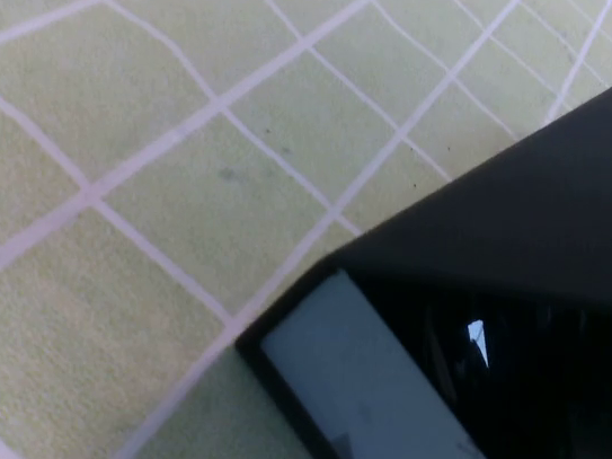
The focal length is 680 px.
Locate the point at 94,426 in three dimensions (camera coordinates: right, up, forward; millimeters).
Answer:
(-36, -33, 115)

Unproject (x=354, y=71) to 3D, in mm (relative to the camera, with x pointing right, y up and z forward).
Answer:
(15, 49, 211)

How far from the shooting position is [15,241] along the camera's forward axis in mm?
124

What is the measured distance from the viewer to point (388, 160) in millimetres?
196

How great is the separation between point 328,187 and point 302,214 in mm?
14

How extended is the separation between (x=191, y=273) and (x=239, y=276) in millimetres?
11

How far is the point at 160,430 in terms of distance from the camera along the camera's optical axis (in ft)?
0.394

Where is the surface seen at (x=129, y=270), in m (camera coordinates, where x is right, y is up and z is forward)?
(-0.035, -0.008, 0.134)

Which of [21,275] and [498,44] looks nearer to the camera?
[21,275]

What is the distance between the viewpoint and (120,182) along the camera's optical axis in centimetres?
14.4

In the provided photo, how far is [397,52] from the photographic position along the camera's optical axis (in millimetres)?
230

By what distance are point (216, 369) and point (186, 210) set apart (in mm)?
37

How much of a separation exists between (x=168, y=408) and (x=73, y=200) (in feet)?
0.149

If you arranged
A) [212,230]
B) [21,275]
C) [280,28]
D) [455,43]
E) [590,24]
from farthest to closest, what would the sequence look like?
[590,24], [455,43], [280,28], [212,230], [21,275]

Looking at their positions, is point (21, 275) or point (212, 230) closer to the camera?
point (21, 275)

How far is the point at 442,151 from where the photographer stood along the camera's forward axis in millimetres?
212

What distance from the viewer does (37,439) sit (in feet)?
0.358

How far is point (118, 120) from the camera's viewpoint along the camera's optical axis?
0.152 meters

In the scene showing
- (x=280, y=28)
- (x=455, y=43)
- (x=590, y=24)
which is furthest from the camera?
(x=590, y=24)

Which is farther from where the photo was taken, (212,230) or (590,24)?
(590,24)

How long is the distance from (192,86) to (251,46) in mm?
29

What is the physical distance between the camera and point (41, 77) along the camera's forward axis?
0.147 meters

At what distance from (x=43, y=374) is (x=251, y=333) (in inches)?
1.48
